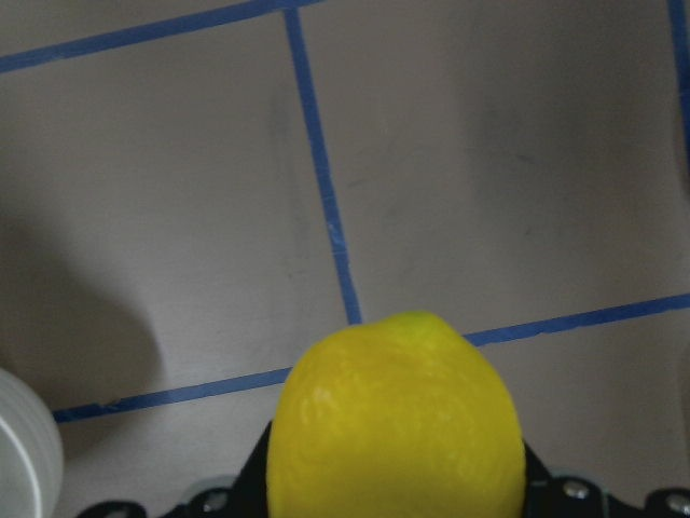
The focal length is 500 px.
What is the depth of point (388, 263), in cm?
34.0
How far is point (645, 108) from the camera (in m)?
0.32
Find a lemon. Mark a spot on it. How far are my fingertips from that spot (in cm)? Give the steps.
Where the fingertips would meet: at (384, 439), depth ≈ 16.0 cm
Lemon: at (396, 425), depth ≈ 13.7 cm
Forward = object depth - fingertip depth = 13.7 - 16.0 = -2.3 cm
Right of the fingertips ≈ 0.2 cm
Down from the fingertips ≈ -1.2 cm
Total distance = sqrt(forward^2 + right^2 + down^2) = sqrt((-2.3)^2 + 0.2^2 + (-1.2)^2) = 2.6 cm
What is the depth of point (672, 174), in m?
0.33
